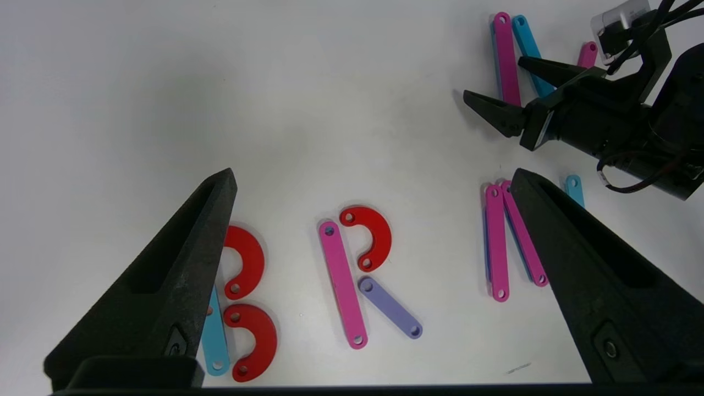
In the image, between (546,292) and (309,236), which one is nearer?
(309,236)

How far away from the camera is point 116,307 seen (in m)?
0.072

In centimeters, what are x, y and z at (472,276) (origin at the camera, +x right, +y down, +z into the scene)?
(13.9, 9.1, 39.8)

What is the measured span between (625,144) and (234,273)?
37.3 centimetres

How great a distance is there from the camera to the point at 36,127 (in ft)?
1.030

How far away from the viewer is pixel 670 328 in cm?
6.9

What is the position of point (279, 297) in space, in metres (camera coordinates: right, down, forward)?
(-0.068, 0.101, 0.350)

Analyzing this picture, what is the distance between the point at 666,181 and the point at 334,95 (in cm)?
30.9

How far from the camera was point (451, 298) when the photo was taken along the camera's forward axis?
1.284ft

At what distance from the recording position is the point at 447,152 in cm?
39.9

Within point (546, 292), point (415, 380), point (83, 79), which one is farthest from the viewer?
point (546, 292)

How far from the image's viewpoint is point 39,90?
316 millimetres

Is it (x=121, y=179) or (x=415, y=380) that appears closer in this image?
(x=121, y=179)

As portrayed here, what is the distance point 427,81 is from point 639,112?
0.645 ft

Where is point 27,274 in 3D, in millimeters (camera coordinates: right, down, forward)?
(-279, 69, 306)

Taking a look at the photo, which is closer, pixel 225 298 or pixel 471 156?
pixel 225 298

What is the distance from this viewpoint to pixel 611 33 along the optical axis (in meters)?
0.302

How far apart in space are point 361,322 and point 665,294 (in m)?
0.306

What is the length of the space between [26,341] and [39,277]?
54mm

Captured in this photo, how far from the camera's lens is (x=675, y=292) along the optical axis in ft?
0.248

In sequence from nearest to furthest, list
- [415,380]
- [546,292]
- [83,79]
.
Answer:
1. [83,79]
2. [415,380]
3. [546,292]

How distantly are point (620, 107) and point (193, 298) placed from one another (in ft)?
1.189

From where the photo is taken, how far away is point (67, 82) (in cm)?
32.1
